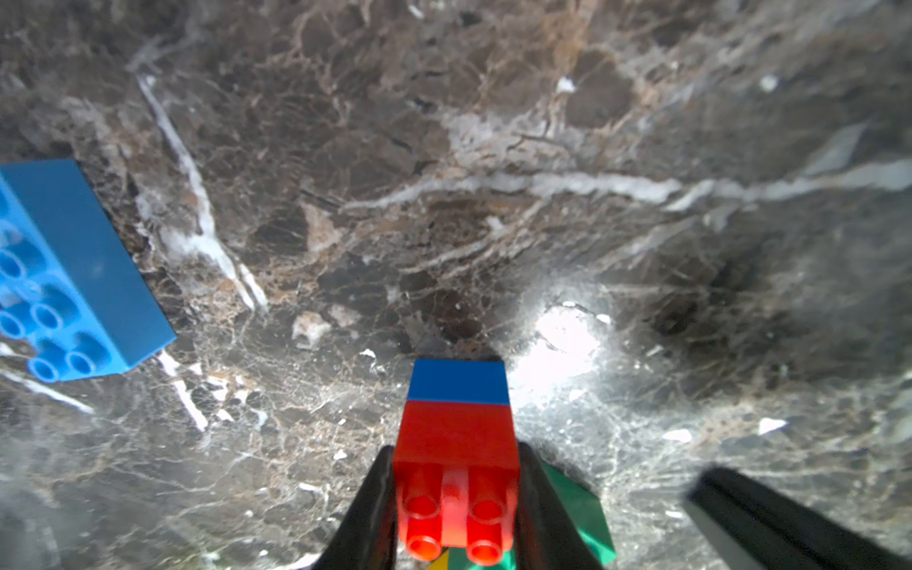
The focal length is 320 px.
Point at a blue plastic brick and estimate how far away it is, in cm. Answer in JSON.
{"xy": [459, 379], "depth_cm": 10.4}
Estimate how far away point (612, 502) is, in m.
0.131
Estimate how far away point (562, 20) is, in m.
0.075
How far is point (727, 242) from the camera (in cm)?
8.9
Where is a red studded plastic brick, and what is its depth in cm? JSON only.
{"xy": [456, 430], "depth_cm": 8.7}
